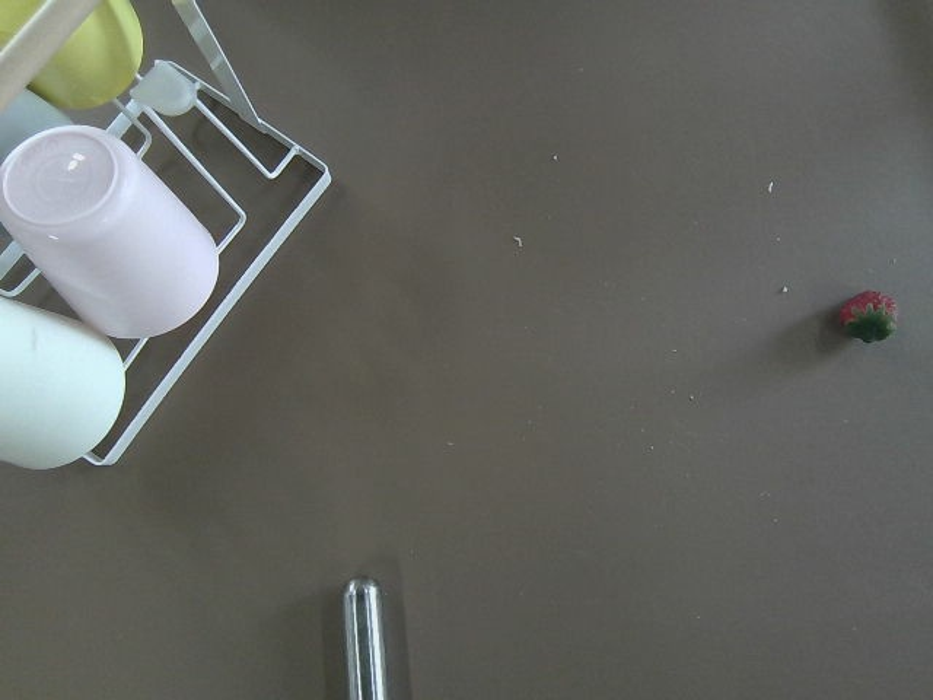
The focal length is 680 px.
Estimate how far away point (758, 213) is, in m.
0.45
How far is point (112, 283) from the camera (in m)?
0.29
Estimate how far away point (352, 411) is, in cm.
41.9
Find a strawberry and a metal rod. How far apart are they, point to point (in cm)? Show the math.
Strawberry: pixel (869, 314), depth: about 41.7 cm
Metal rod: pixel (360, 597), depth: about 38.7 cm
Difference across the image: about 34.9 cm
Depth difference = 41.7 - 38.7 = 3.0 cm
Straight-line distance = sqrt(difference across the image^2 + depth difference^2) = sqrt(34.9^2 + 3.0^2) = 35.0 cm
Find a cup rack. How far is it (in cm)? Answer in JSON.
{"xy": [238, 102], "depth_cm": 41.4}
